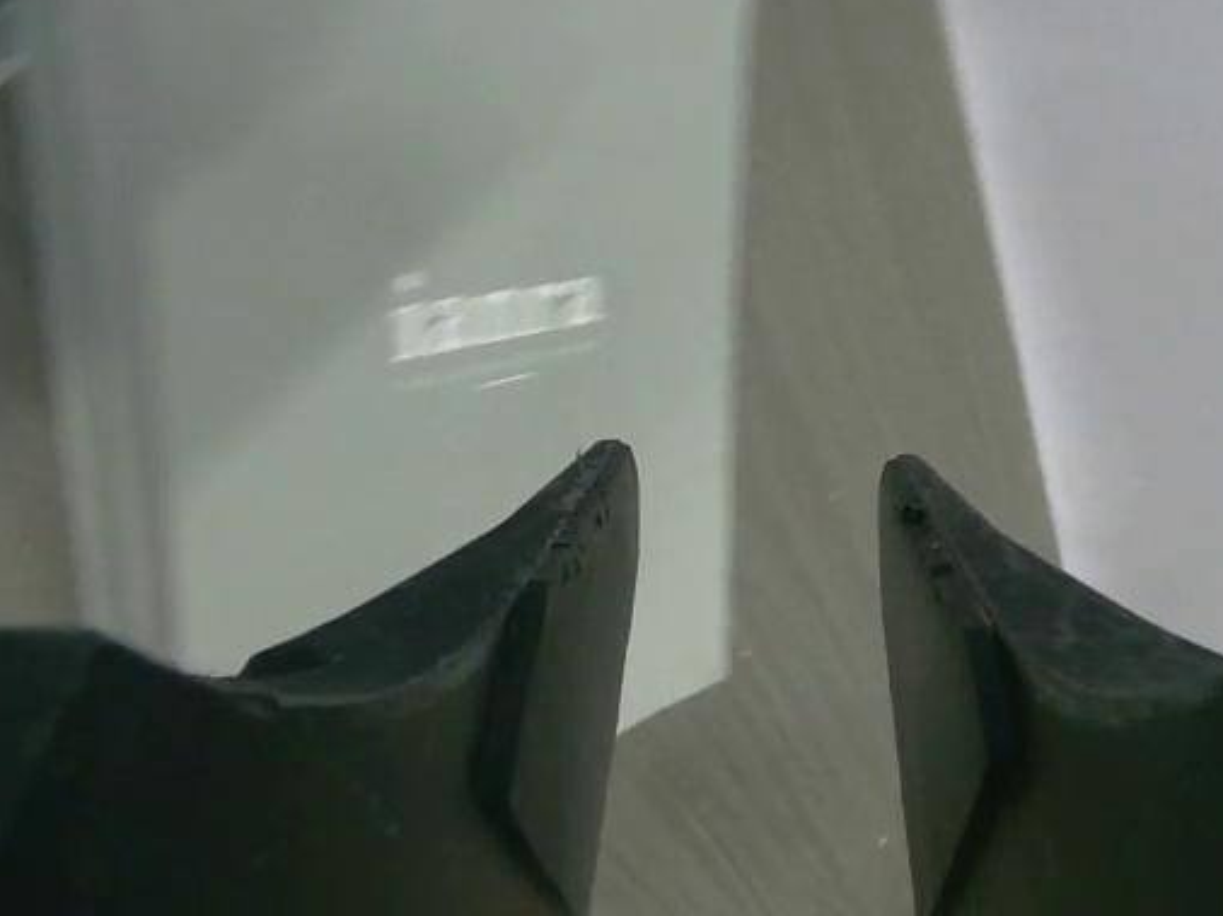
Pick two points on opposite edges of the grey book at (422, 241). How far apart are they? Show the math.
True size ≈ 15.8 cm
Opposite edges: (39, 225), (735, 255)
Apparent size = √((735 − 39)² + (255 − 225)²) = 697 px
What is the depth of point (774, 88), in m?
0.350
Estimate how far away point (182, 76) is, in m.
0.168
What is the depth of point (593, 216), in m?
0.246
